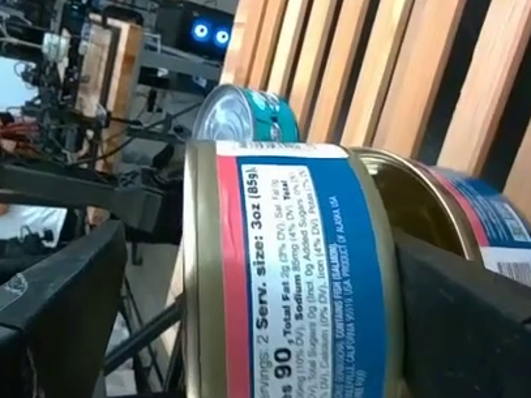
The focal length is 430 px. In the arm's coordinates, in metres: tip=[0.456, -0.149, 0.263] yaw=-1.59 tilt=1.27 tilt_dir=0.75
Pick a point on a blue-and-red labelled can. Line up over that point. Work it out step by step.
Blue-and-red labelled can: pixel (294, 306)
Spot straight below the gripper: (485, 268)
Error right in the image ≈ 0.022 m, after correcting for the viewing angle (in raw pixels, the point is left of the landing spot)
Error up in the image ≈ -0.018 m
Image right, in the arm's axes = (cos(yaw), sin(yaw)) = (cos(-1.59), sin(-1.59)) = (-0.019, -1.000)
Image up, in the arm's axes = (-sin(yaw), cos(yaw)) = (1.000, -0.019)
Move = error right * image right + error up * image up = 0.022 * (-0.019, -1.000) + (-0.018) * (1.000, -0.019) = (-0.018, -0.022) m
New position = tip + move = (0.456, -0.149) + (-0.018, -0.022) = (0.438, -0.171) m
Distance to move = sqrt((-0.018)^2 + (-0.022)^2) = 0.028 m
Already lined up (within 0.02 m)? 0.028 >= 0.02, so no
